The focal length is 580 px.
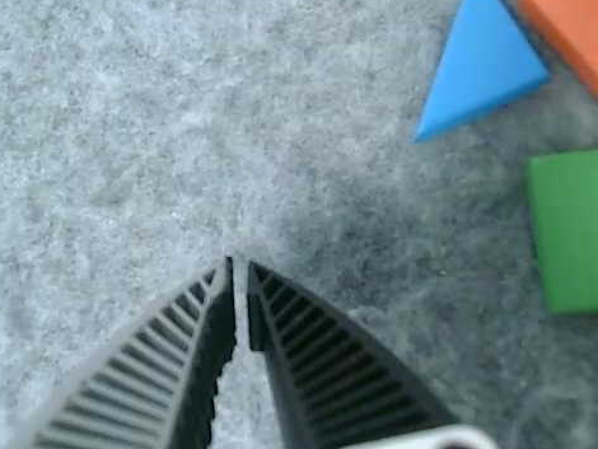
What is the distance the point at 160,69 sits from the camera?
0.503 feet

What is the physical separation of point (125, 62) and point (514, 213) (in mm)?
107

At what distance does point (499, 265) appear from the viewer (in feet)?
0.43

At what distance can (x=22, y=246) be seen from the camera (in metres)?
0.16

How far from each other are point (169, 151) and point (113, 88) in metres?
0.03

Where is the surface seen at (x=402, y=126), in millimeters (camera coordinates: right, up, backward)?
(25, 23, -139)

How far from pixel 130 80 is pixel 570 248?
0.378ft

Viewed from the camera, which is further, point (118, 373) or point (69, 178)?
point (69, 178)

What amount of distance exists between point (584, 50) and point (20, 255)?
0.484 ft

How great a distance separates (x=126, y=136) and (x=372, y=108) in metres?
0.07

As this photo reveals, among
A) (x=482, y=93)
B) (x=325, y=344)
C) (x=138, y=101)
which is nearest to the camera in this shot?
(x=325, y=344)

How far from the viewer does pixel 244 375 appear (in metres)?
0.14

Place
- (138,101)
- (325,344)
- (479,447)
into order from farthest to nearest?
(138,101)
(325,344)
(479,447)

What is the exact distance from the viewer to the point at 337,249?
0.457ft

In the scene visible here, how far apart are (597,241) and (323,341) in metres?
0.06

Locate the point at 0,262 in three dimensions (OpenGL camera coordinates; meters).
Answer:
(-0.083, -0.011, -0.160)

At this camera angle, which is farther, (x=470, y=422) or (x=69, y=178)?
(x=69, y=178)

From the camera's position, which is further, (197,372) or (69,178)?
(69,178)

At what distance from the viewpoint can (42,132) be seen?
0.16m

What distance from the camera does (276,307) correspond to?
11.4 centimetres

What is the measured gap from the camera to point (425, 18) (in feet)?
0.46

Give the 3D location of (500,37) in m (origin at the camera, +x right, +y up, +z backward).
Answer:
(0.044, 0.041, -0.127)

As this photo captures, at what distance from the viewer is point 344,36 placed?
0.470ft
